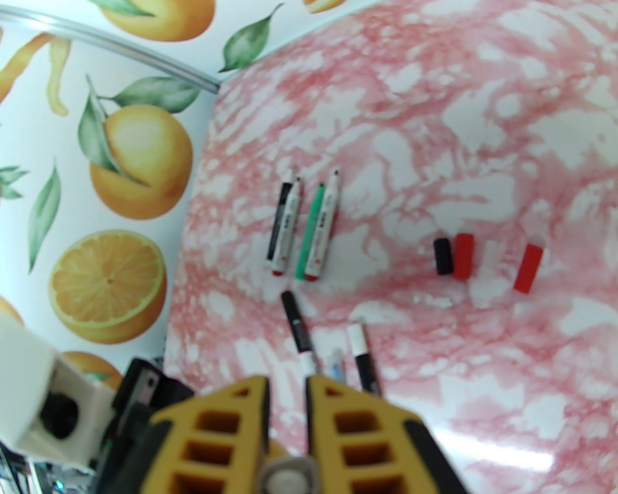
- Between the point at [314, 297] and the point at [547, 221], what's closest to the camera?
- the point at [547, 221]
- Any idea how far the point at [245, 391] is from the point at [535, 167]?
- roughly 0.27 m
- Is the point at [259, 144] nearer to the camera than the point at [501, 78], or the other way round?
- the point at [501, 78]
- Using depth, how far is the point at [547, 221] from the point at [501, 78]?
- roughly 0.15 m
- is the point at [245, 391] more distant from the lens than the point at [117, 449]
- no
